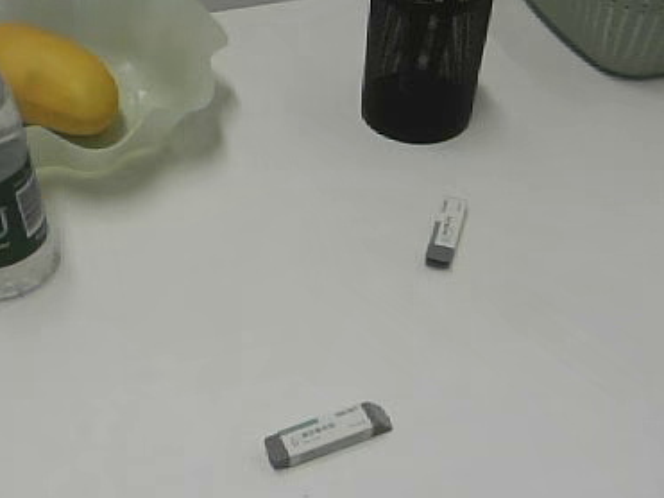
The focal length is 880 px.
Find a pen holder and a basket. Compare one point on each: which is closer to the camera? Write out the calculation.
Pen holder: pixel (428, 22), depth ≈ 56.2 cm
Basket: pixel (650, 8), depth ≈ 64.7 cm
Compare the depths: 56.2 < 64.7
Closer to the camera: pen holder
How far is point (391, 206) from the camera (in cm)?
57.7
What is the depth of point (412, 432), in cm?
45.0
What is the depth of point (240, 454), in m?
0.434
